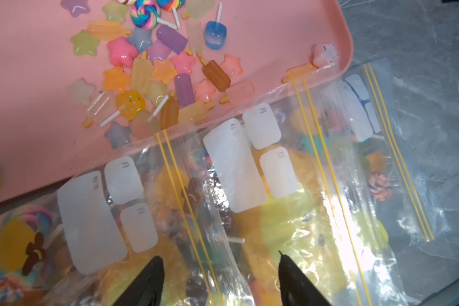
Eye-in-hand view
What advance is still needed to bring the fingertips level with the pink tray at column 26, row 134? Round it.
0.08 meters
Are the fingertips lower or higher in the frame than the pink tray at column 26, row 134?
lower
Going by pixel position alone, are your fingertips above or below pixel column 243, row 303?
above
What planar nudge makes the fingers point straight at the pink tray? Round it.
left: 0.16 meters, up: 0.04 meters
